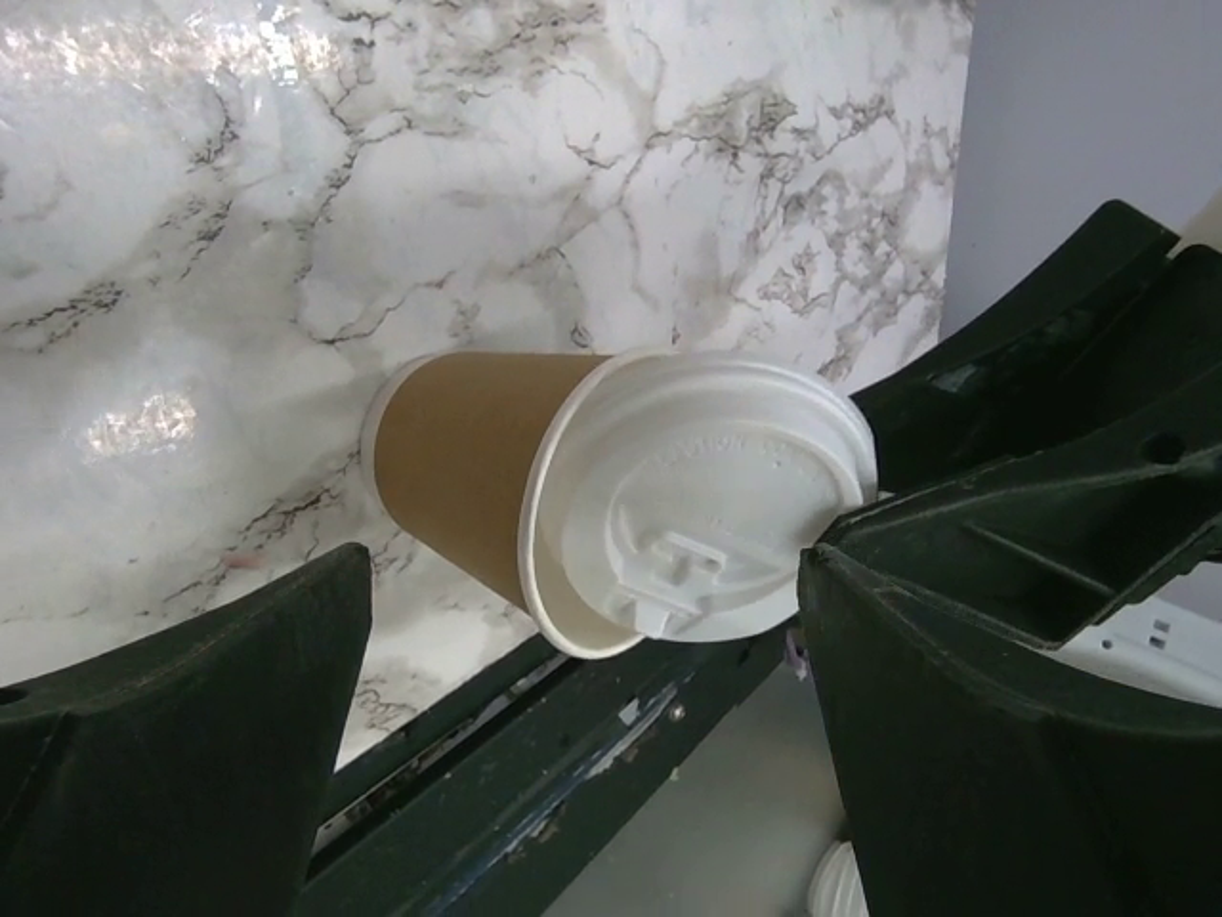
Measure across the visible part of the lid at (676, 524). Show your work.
Actual size ≈ 7.7 cm
Opposite edges: (610, 619), (786, 367)
Size in pixels = √((786 − 610)² + (619 − 367)²) = 307 px
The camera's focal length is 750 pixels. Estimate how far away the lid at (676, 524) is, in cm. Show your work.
Distance = focal length × actual size / size in pixels = 750 × 7.7 / 307 = 18.8 cm
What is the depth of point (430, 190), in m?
0.241
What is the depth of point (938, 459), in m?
0.229
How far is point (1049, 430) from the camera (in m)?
0.219
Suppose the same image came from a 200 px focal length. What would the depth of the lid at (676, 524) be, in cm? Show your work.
Distance = focal length × actual size / size in pixels = 200 × 7.7 / 307 = 5.0 cm
